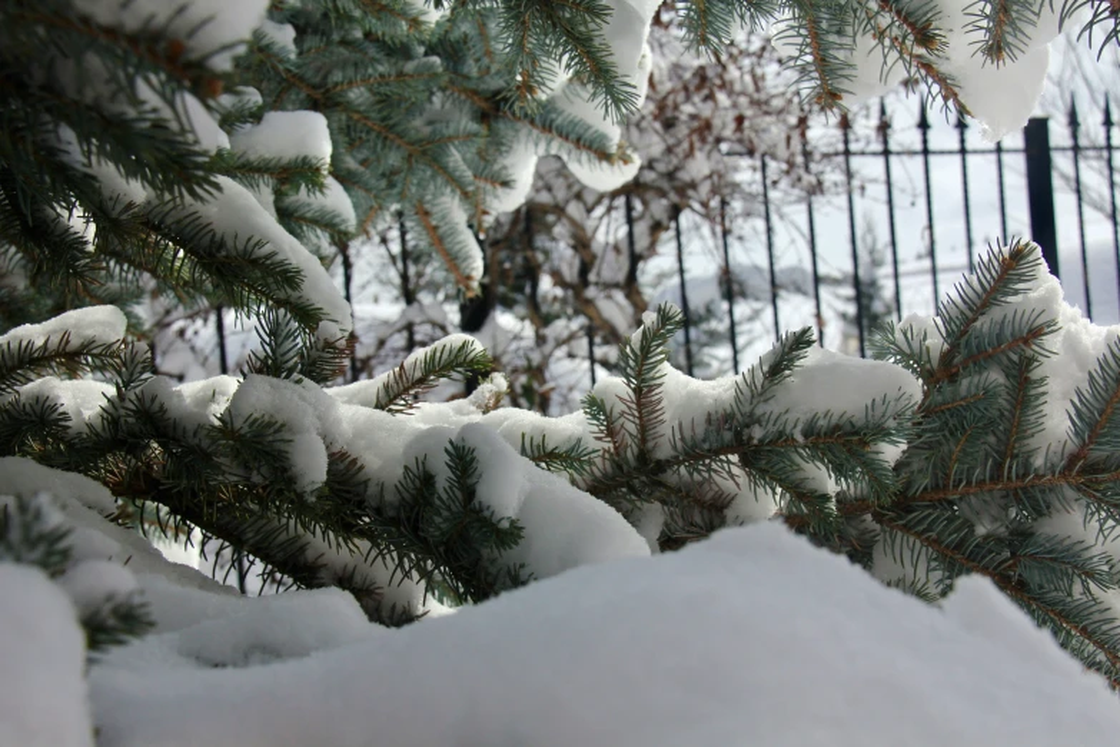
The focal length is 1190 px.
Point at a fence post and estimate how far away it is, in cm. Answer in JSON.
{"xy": [1042, 189], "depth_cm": 312.7}
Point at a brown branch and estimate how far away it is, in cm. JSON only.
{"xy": [532, 125], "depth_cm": 219.4}
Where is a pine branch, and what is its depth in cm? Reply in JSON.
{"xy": [428, 374], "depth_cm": 142.7}
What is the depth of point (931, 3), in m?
1.448
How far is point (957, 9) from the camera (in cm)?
146.0
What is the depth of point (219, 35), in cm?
98.4
